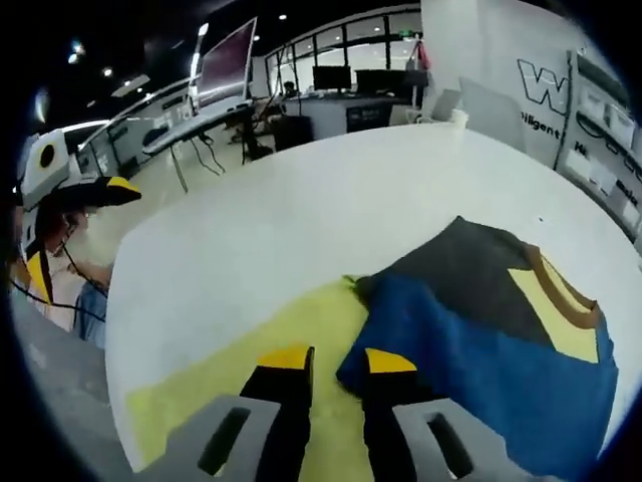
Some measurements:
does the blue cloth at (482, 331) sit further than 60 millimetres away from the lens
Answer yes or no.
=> yes
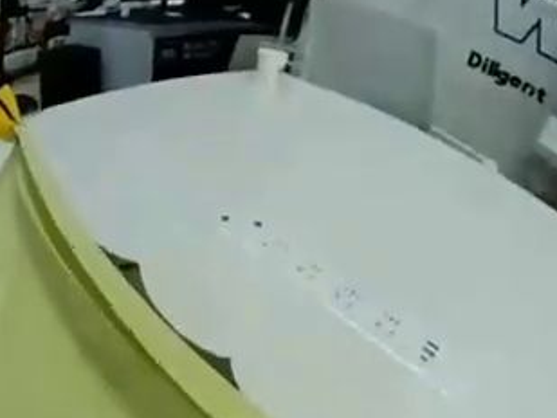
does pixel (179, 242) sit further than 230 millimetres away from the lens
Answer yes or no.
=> yes
